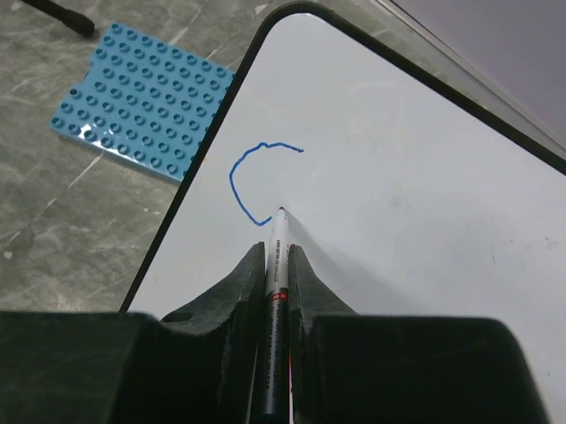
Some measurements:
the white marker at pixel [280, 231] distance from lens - 16.8 cm.
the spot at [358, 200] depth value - 18.8 cm.
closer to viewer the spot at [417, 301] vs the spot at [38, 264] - The spot at [417, 301].
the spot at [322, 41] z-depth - 16.7 cm.
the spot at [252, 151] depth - 18.9 cm.
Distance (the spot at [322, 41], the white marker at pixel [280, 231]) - 9.4 cm.
